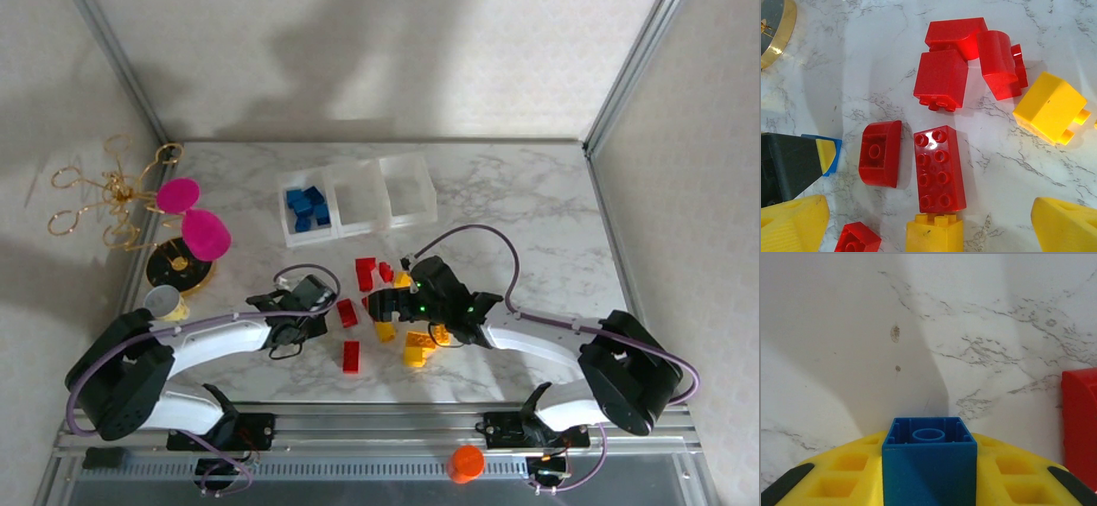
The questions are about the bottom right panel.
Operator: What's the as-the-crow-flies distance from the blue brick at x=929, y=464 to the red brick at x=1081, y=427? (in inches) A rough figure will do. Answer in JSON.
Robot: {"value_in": 3}
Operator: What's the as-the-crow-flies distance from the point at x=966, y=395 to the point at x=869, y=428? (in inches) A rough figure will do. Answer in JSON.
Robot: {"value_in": 2}
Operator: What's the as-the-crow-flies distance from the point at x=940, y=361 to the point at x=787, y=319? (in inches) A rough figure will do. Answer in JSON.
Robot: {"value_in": 3}
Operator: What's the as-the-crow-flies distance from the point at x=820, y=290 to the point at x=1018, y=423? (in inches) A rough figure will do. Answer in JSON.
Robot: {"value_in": 4}
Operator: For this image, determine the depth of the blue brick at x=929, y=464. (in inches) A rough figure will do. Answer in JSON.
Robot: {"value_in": 3}
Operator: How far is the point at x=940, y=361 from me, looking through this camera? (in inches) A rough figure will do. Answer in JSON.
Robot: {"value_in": 4}
